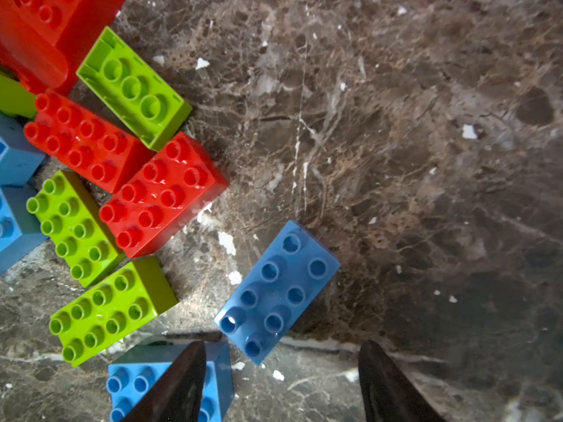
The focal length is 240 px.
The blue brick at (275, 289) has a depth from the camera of 0.113m.
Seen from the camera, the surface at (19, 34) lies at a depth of 0.148m.
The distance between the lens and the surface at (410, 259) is 0.123m.
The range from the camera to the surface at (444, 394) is 0.120m.
